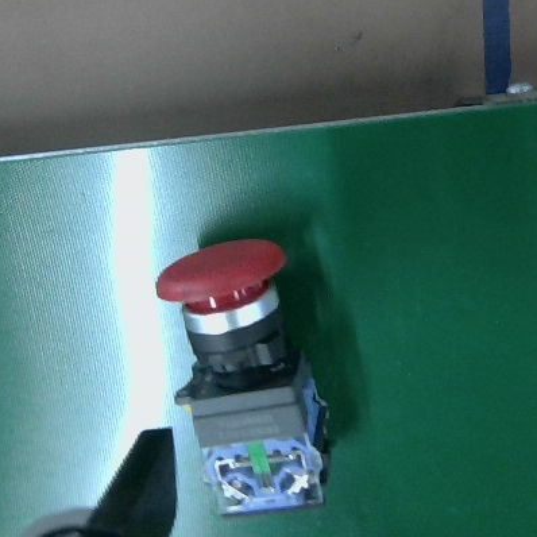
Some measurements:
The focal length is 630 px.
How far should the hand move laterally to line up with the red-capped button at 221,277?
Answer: left 4 cm
